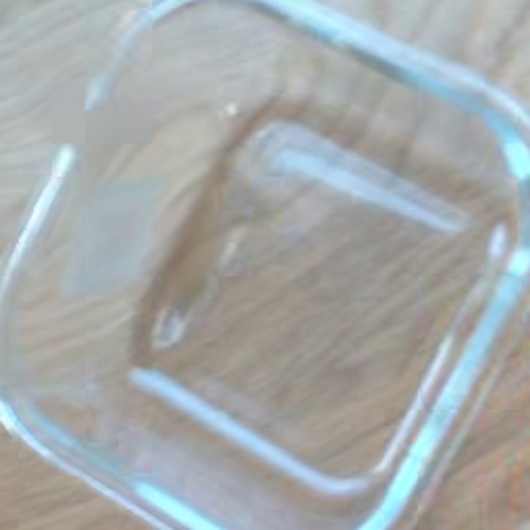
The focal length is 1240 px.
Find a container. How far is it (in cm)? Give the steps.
Position in the image: (275, 273)
Edges: (149, 523), (386, 35)
Span in the image = √((386 - 149)² + (523 - 35)²) = 543 px
Real span ≈ 15.7 cm
Depth = focal length × real span / span in the image = 1240 × 15.7 / 543 = 35.9 cm
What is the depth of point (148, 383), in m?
0.372
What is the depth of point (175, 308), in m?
0.370
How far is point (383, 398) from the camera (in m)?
0.348
